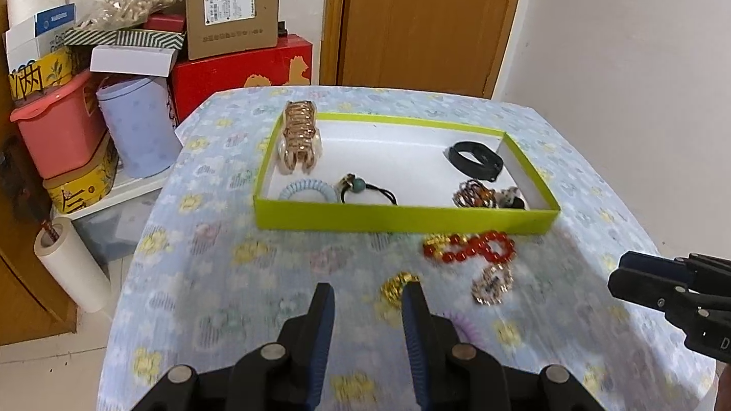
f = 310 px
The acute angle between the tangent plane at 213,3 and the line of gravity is 0°.
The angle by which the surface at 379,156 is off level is 1°.
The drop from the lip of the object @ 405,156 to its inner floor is 2.9 cm.
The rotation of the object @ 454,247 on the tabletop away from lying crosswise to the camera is 6°.
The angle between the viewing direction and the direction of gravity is 48°.
